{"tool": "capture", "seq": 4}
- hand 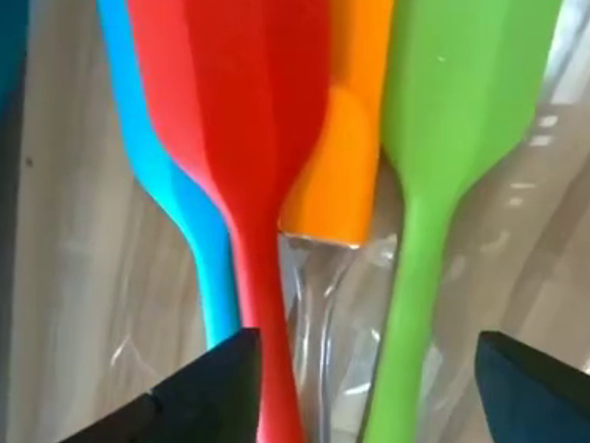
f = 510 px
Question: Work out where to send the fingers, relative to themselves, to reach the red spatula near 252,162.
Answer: 2.6 centimeters to the left, 3.8 centimeters up and 1.3 centimeters forward

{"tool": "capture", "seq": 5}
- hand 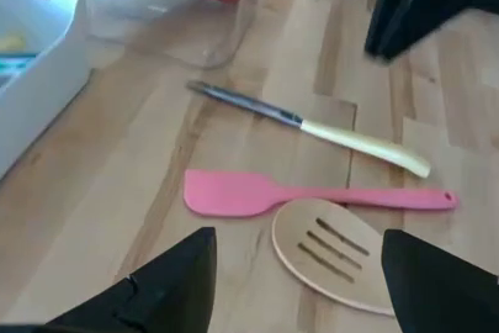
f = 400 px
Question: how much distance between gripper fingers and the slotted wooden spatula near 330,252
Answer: 16.0 centimeters

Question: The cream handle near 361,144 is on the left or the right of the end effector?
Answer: right

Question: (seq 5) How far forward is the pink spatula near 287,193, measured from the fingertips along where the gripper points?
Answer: 17.0 centimeters

